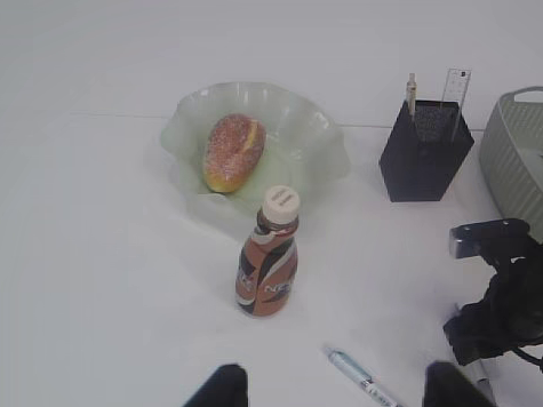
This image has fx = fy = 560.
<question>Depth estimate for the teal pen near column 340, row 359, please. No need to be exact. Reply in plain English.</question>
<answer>About 576mm.</answer>
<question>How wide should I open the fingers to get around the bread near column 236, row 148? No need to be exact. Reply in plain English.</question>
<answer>It's about 60mm across.</answer>
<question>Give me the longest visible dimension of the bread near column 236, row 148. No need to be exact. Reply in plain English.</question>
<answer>It comes to about 96mm.</answer>
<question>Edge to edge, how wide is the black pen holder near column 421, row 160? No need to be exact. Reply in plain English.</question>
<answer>It measures about 95mm.</answer>
